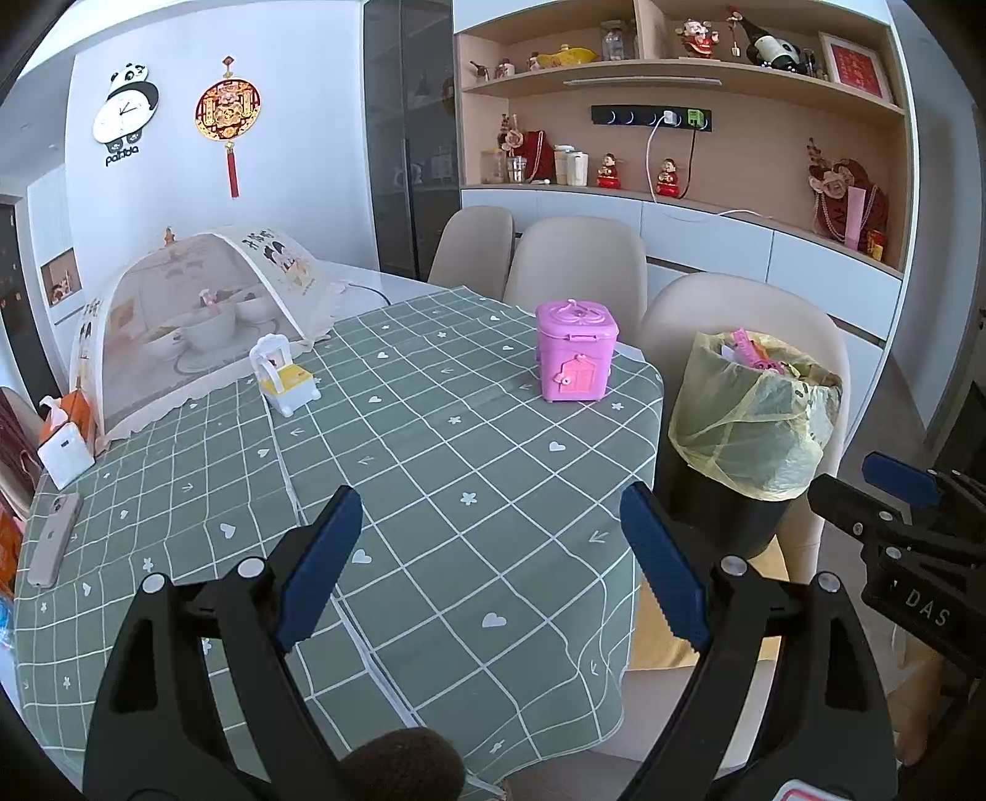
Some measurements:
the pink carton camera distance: 36 cm
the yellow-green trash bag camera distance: 34 cm
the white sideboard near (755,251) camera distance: 80 cm
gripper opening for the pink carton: 8 cm
